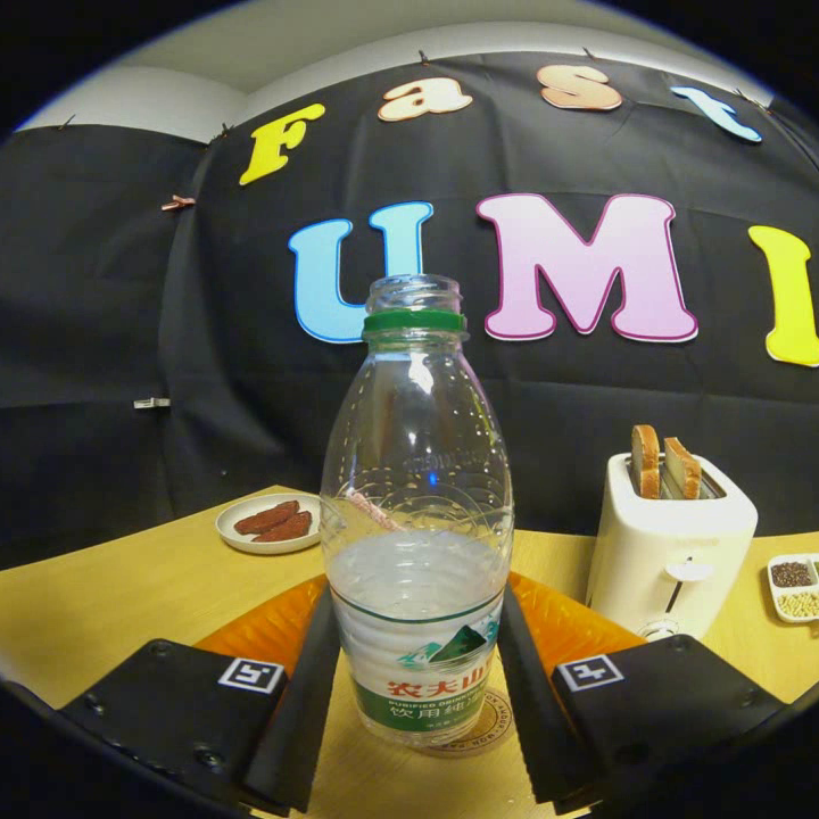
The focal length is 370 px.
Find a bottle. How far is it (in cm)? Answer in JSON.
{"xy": [414, 479], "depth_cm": 9.8}
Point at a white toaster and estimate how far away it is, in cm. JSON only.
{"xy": [671, 544], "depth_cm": 19.0}
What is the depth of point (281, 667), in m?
0.07
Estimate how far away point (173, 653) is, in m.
0.06
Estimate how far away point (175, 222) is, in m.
0.79
